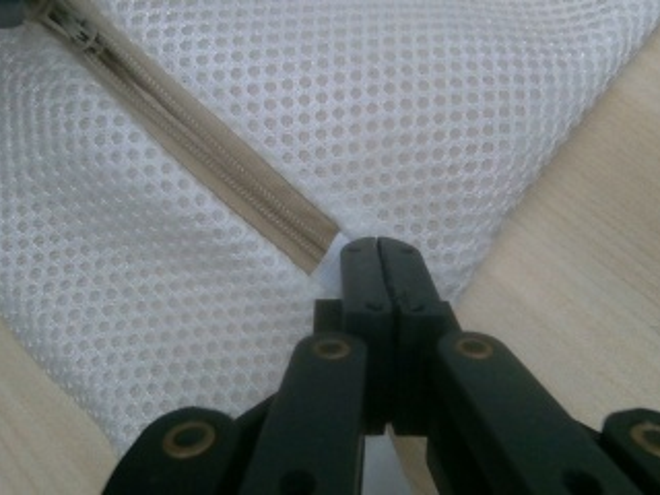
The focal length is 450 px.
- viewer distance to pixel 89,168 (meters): 0.10
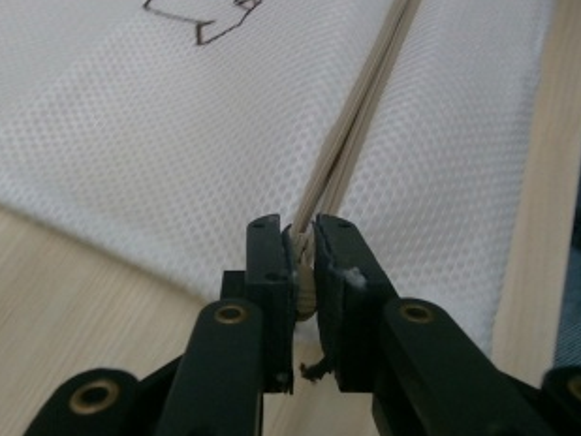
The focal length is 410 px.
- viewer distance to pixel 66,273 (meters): 0.15
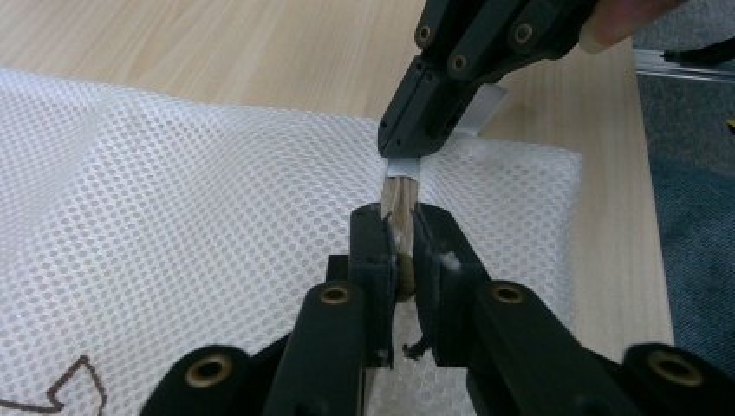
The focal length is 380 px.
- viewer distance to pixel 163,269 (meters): 0.15
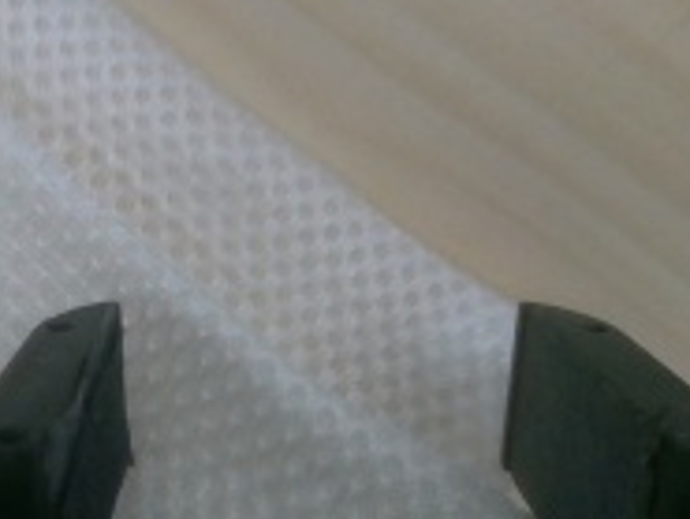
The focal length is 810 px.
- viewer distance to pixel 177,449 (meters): 0.10
